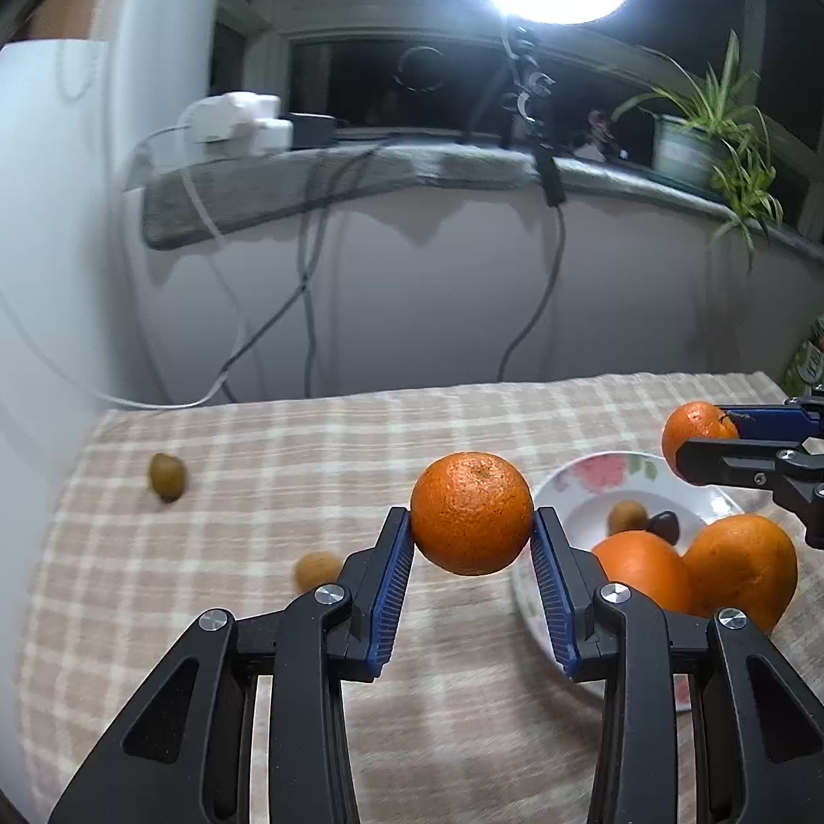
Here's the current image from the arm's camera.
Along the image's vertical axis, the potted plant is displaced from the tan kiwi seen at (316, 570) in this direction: up.
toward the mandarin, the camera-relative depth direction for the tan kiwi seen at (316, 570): closer
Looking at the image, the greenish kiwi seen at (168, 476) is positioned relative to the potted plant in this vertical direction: down.
